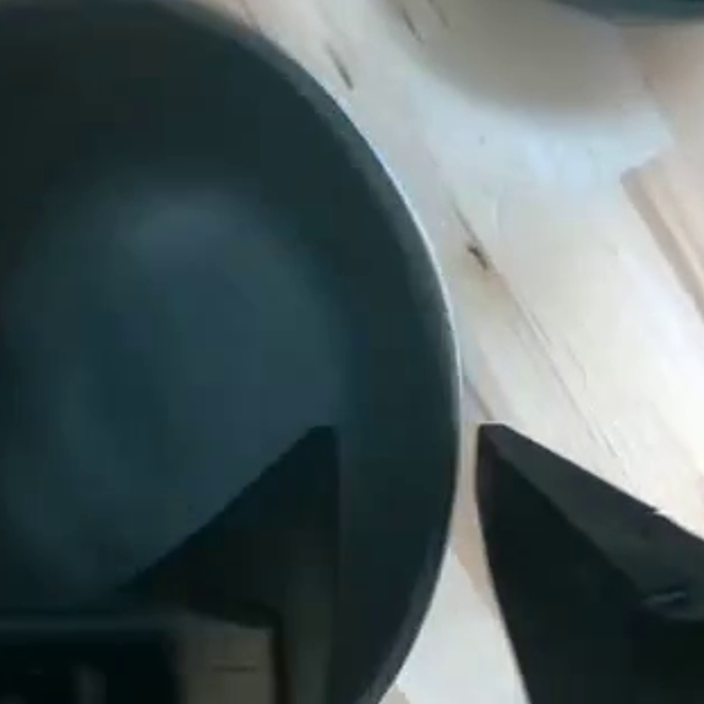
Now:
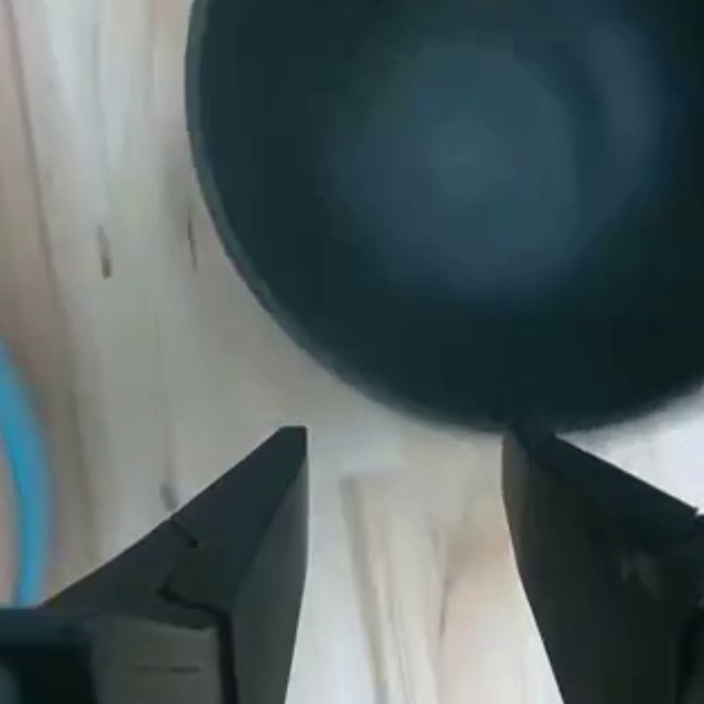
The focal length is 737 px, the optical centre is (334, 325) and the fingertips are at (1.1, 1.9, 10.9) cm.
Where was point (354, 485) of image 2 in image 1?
[635, 175]
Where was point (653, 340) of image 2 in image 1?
out of view
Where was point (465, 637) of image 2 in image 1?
out of view
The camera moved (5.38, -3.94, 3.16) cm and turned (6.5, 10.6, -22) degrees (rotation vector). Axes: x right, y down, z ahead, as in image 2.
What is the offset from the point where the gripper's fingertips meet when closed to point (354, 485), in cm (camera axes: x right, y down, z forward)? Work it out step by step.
Same point in image 1: (635, 175)
Lens distortion: small
Corrected for the turn = (635, 175) rotated by (-6.5, -10.6, 22) degrees = (503, 355)
Shift in x = 503 - 354 = 149 px
Pixels from centre = 503 - 334 = 169 px
Depth = (focal length × move right - pixels from centre × move ahead) / shift = (737 × 5.38 - 169 × 3.16) / 149 = (3965.06 - 534.04) / 149 = 3431.02 / 149 = 23.0 cm
Right of the camera = (x - centre x) × depth / focal length = (354 - 334) × 23.0 / 737 = 0.6 cm
Down from the camera = (y - centre y) × depth / focal length = (485 - 325) × 23.0 / 737 = 5.0 cm
From the fingertips = (right, down, depth) - fingertips = (0.6, 5.0, 23.0) - (1.1, 1.9, 10.9) = (-0.5, 3.1, 12.1) cm
Between the fingers? no
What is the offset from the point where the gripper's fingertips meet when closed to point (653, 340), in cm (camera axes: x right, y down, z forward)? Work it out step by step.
Same point in image 1: out of view, so can't triangulate
Depth ≈ 17.8 cm
Right of the camera = (x - centre x) × depth / focal length = (653 - 334) × 17.8 / 737 = 7.7 cm
Down from the camera = (y - centre y) × depth / focal length = (340 - 325) × 17.8 / 737 = 0.4 cm
From the fingertips = (right, down, depth) - fingertips = (7.7, 0.4, 17.8) - (1.1, 1.9, 10.9) = (6.6, -1.5, 6.9) cm
Between the fingers? no
